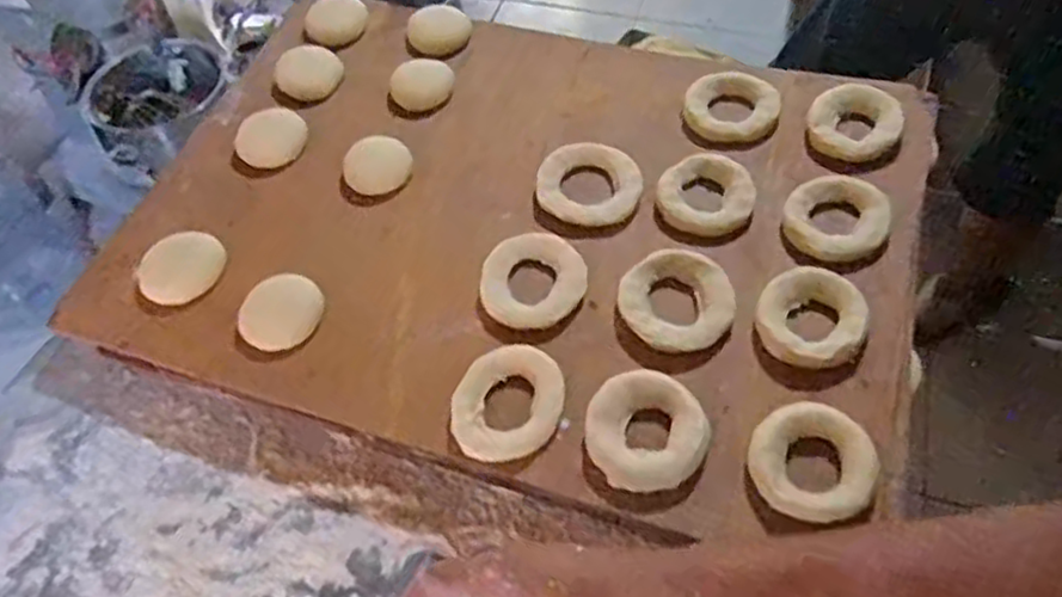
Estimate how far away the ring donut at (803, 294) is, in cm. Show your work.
Opposite edges: (755, 318), (869, 318)
True size ≈ 7.6 cm
Size in the image = 869 - 755 = 114 px
Focal length ≈ 820 px
Distance = focal length * true size / size in the image = 820 * 7.6 / 114 = 54.7 cm
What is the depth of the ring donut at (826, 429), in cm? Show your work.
Opposite edges: (746, 463), (880, 463)
True size ≈ 8.0 cm
Size in the image = 880 - 746 = 134 px
Distance = focal length * true size / size in the image = 820 * 8.0 / 134 = 49.0 cm
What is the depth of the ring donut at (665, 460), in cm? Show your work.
Opposite edges: (584, 432), (711, 432)
True size ≈ 8.0 cm
Size in the image = 711 - 584 = 127 px
Distance = focal length * true size / size in the image = 820 * 8.0 / 127 = 51.7 cm
